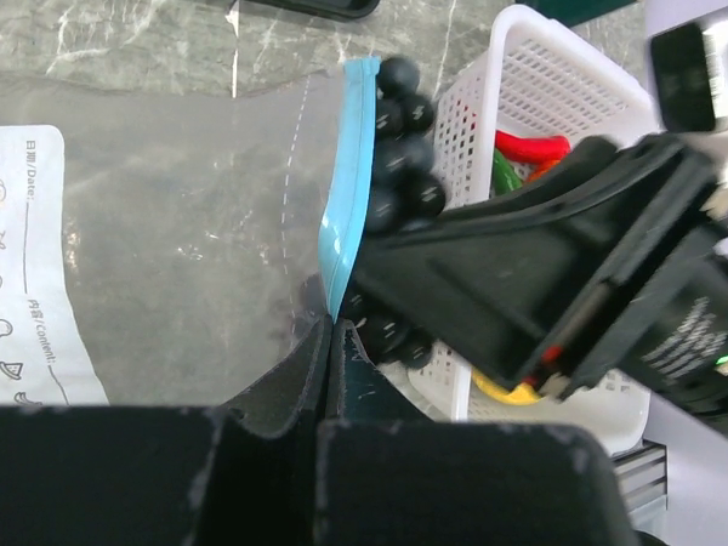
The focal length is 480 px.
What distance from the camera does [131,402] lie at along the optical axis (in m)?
0.306

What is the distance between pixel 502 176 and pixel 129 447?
1.538 ft

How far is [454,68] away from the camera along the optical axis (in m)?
0.469

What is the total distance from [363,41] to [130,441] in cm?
43.3

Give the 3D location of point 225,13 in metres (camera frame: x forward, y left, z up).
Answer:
(0.341, 0.101, 0.189)

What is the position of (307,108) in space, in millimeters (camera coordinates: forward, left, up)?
(377, 45, 131)

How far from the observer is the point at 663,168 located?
152 mm

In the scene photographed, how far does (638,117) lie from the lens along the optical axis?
0.482 m

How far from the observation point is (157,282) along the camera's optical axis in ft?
1.033

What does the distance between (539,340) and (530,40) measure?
30.8 centimetres

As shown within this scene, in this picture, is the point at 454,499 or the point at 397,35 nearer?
the point at 454,499

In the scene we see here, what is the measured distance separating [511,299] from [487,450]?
149 mm

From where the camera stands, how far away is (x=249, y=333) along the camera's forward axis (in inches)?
13.81

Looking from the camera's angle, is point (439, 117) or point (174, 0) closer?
point (174, 0)

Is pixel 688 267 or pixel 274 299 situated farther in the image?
pixel 274 299

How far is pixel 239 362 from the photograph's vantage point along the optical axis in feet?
1.137

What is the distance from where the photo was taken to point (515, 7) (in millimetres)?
357
